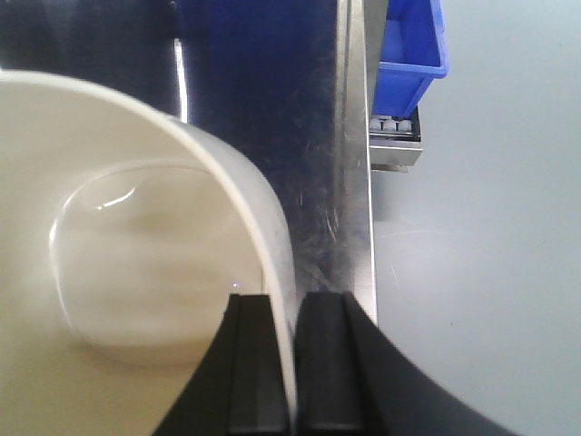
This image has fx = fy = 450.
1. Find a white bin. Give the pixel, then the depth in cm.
(137, 236), 18.3 centimetres
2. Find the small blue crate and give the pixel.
(413, 37)
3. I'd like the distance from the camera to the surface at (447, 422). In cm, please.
About 6.4 centimetres
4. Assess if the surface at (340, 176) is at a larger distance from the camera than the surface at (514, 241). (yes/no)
No
